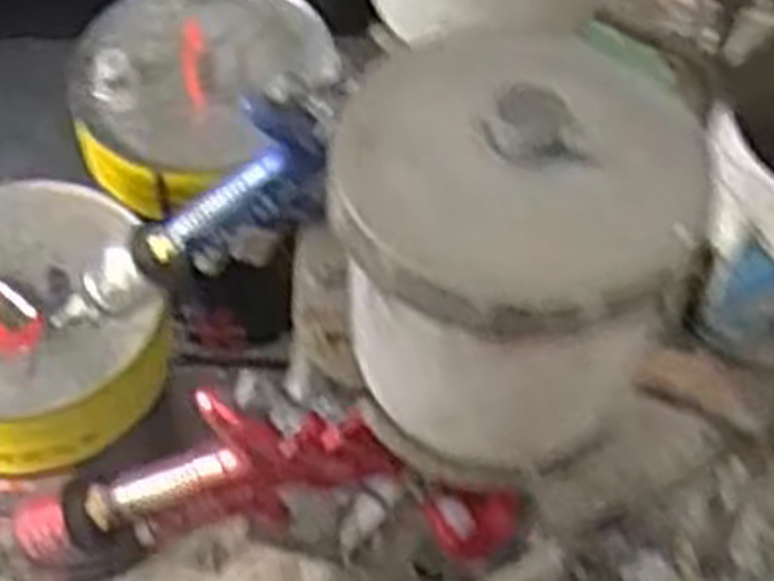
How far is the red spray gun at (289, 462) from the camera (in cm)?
57.4
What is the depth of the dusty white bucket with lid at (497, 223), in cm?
41.5
